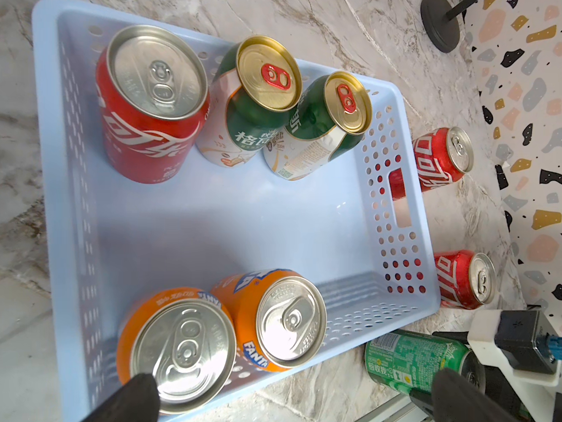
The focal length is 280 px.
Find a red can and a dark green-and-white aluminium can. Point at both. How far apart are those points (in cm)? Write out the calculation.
Red can: pixel (151, 75), depth ≈ 16.2 cm
Dark green-and-white aluminium can: pixel (331, 115), depth ≈ 22.7 cm
Gap across the image ≈ 11.1 cm
Depth gap = 22.7 − 16.2 = 6.5 cm
Total distance = √(gap across the image² + depth gap²) = √(11.1² + 6.5²) = 12.9 cm
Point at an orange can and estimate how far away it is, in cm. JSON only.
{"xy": [275, 302], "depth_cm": 18.1}
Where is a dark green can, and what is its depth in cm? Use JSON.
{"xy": [404, 357], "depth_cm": 30.1}
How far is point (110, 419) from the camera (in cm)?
7.3
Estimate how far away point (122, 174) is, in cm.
24.1
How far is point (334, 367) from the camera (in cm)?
33.3
